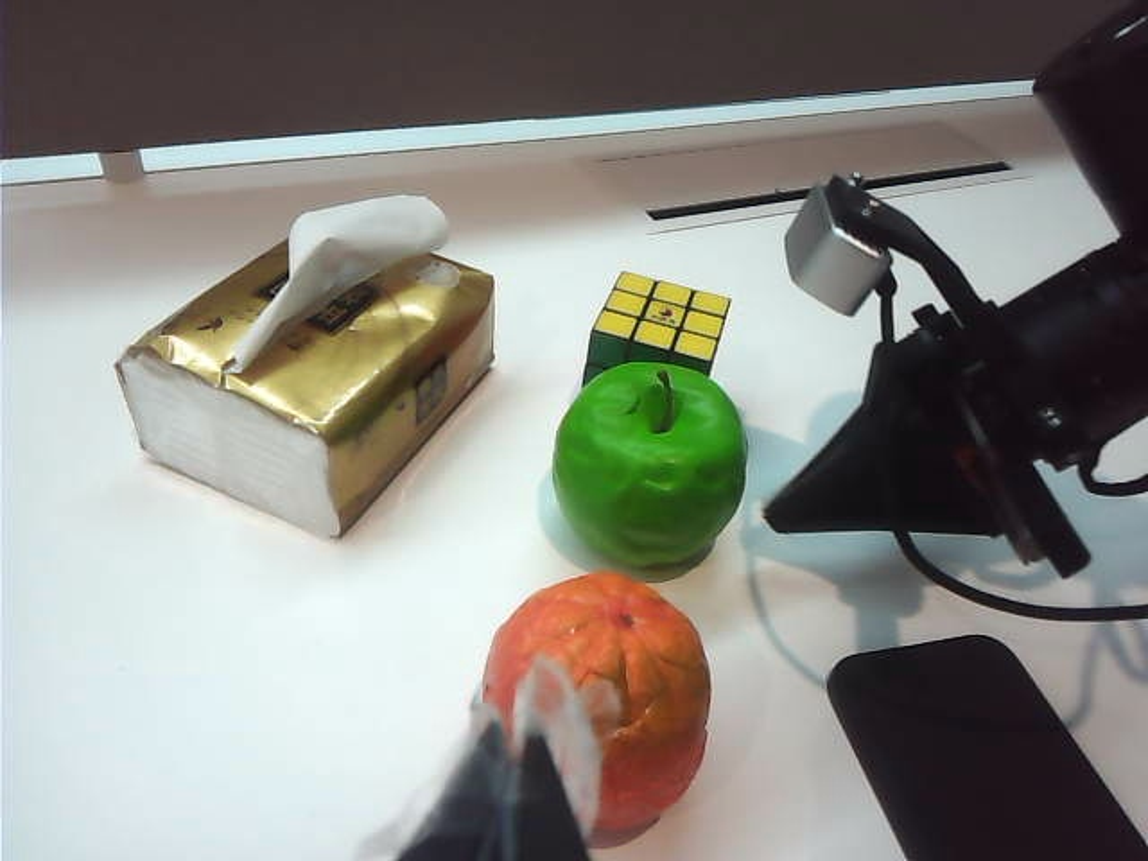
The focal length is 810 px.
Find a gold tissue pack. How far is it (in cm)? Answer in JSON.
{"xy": [314, 384], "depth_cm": 31.3}
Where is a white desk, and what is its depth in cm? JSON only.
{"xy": [214, 648], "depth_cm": 29.3}
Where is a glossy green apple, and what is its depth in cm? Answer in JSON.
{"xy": [652, 463], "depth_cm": 29.6}
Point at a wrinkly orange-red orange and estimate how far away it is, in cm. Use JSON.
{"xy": [601, 689], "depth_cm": 22.4}
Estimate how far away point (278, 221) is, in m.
0.509
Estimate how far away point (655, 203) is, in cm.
58.9
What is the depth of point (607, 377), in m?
0.325
